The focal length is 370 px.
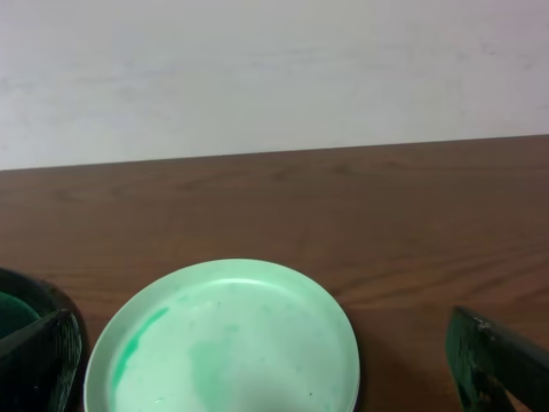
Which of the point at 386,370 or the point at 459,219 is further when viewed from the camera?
the point at 459,219

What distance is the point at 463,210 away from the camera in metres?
0.451

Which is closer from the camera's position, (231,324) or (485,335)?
(485,335)

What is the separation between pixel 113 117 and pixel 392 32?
0.449 m

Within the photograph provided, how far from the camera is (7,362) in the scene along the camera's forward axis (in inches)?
2.89

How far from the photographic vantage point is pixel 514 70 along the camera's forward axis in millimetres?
561

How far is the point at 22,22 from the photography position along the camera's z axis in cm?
52.0

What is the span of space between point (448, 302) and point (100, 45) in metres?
0.564

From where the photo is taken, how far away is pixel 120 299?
1.156ft

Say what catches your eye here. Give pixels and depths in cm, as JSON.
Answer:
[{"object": "plate", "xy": [264, 383], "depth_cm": 26.2}]

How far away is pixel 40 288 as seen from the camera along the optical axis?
0.344 meters

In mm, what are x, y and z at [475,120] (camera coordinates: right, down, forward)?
(317, -135, 602)

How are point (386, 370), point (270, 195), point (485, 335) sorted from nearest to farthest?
point (485, 335) < point (386, 370) < point (270, 195)

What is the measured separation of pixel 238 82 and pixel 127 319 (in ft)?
1.309

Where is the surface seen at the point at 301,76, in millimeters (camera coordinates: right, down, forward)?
(40, -197, 565)

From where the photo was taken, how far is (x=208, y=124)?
0.603 meters

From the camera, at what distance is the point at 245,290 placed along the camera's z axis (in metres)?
0.330

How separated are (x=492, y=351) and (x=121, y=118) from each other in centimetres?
62.6
